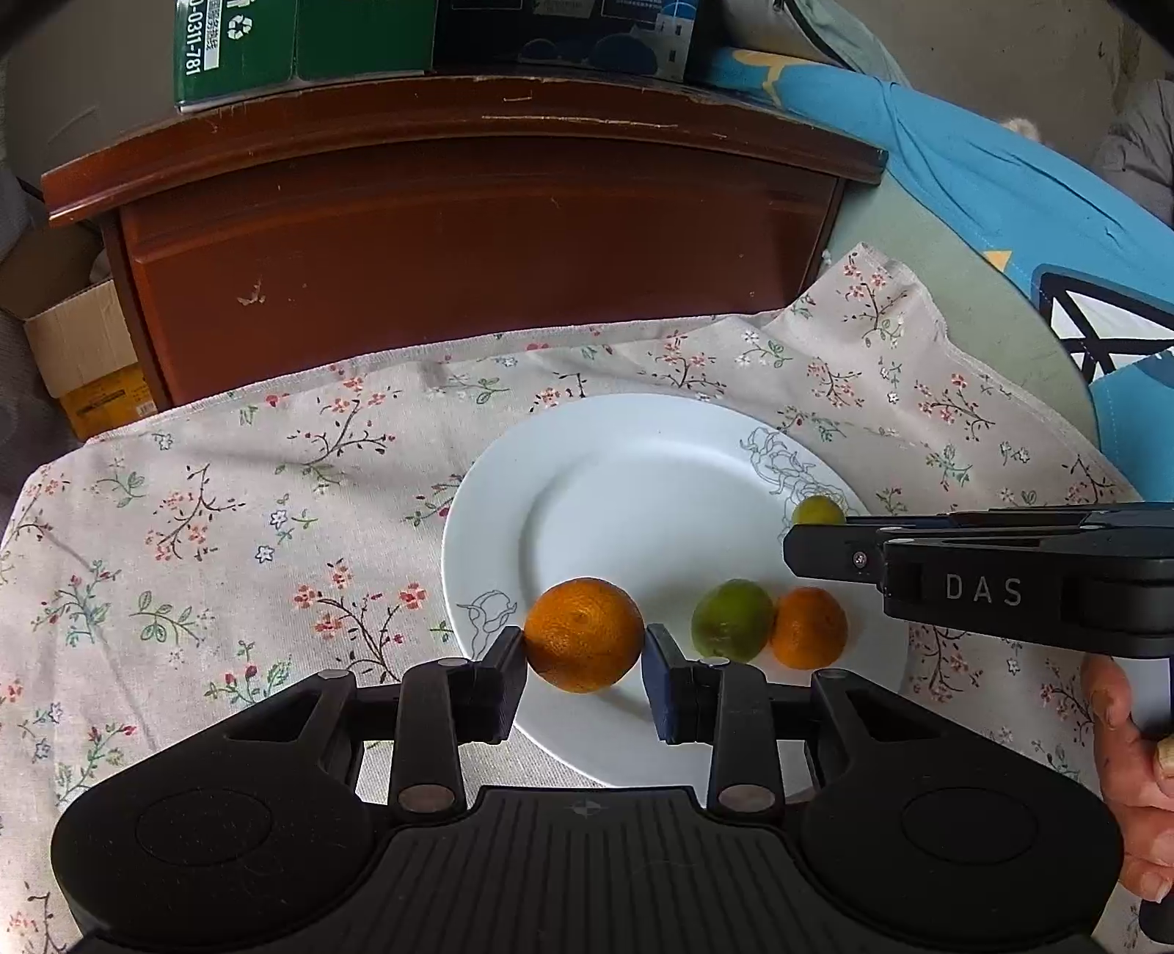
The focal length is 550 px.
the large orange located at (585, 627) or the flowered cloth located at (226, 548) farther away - The flowered cloth.
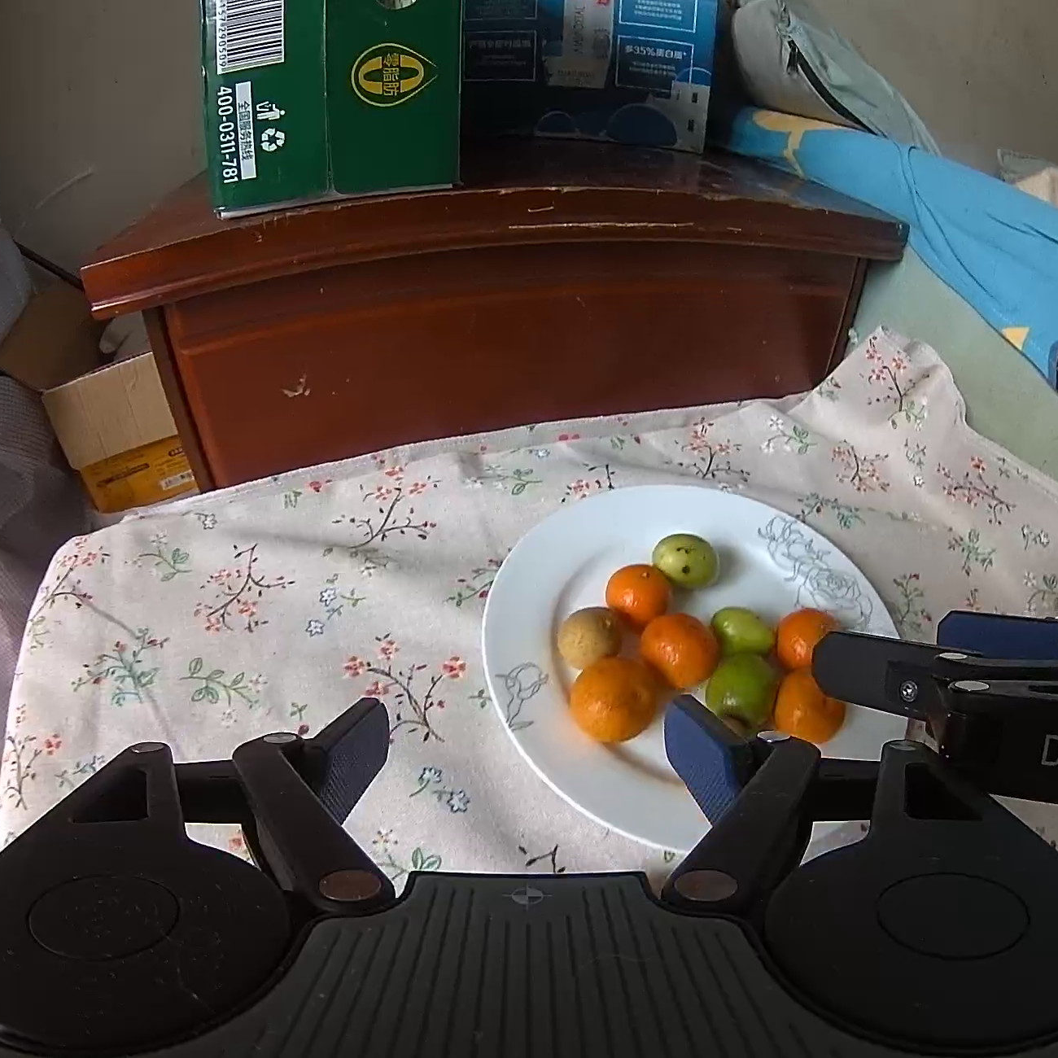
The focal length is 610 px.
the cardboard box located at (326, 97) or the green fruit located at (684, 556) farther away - The green fruit.
